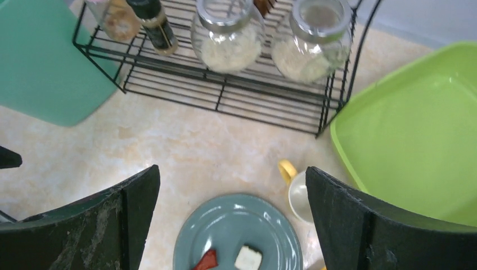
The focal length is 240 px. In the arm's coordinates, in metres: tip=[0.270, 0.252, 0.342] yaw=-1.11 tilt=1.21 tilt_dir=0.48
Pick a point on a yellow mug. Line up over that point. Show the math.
Yellow mug: at (293, 177)
Spot straight below the gripper: (243, 206)
Gap right in the picture ~ 0.078 m
Gap up in the picture ~ 0.036 m
Picture right, in the arm's axes = (cos(yaw), sin(yaw)) = (cos(-1.11), sin(-1.11)) = (0.445, -0.896)
Picture up, in the arm's axes = (-sin(yaw), cos(yaw)) = (0.896, 0.445)
Move = gap right * picture right + gap up * picture up = 0.078 * (0.445, -0.896) + 0.036 * (0.896, 0.445) = (0.067, -0.054) m
New position = tip + move = (0.270, 0.252) + (0.067, -0.054) = (0.337, 0.198) m
Length of the move = sqrt(0.067**2 + (-0.054)**2) = 0.086 m
Lined up to begin with (within 0.02 m)? 0.086 >= 0.02, so no
